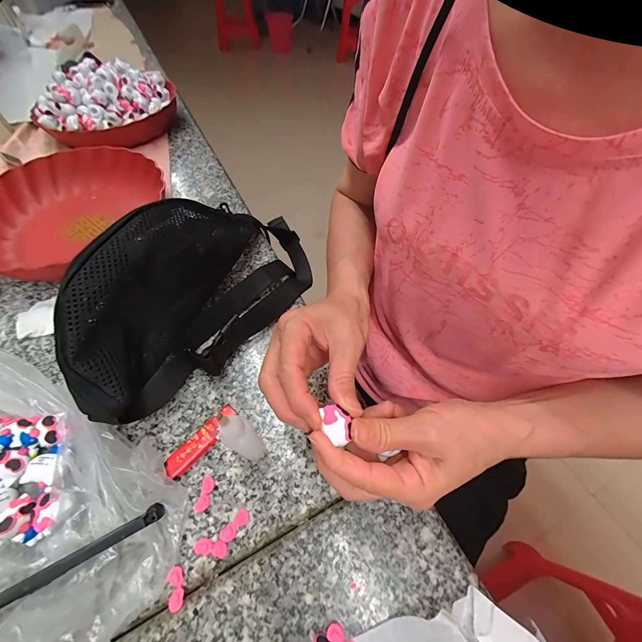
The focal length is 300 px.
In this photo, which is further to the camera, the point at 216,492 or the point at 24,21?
the point at 24,21

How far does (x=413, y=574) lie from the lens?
0.210 m

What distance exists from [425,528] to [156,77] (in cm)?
84.3

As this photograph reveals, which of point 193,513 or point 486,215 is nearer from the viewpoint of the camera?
point 486,215

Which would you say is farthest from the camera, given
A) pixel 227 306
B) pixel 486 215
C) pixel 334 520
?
pixel 227 306

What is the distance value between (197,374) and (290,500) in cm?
14.9

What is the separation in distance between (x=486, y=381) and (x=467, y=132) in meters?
0.226

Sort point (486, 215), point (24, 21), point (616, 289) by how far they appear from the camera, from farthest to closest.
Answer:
point (24, 21) > point (486, 215) > point (616, 289)

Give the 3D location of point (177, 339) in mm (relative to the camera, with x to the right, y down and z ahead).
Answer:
(-146, 19, 302)

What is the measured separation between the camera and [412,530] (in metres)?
0.225

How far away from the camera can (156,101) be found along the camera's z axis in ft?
1.795

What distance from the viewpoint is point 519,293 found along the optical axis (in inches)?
7.34

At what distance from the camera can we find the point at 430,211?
0.206 m

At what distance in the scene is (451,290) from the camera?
22.7 centimetres

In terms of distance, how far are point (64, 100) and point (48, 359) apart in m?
0.461

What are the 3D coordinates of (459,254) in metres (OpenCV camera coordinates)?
(0.096, -0.046, 0.205)

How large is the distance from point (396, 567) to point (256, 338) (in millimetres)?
228

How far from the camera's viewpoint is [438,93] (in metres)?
0.175

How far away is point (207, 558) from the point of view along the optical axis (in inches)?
8.70

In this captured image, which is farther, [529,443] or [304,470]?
[304,470]

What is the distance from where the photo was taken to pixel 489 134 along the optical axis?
0.162 m

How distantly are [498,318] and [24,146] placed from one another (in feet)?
2.647

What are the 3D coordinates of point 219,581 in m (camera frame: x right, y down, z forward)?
(-0.072, 0.185, 0.211)
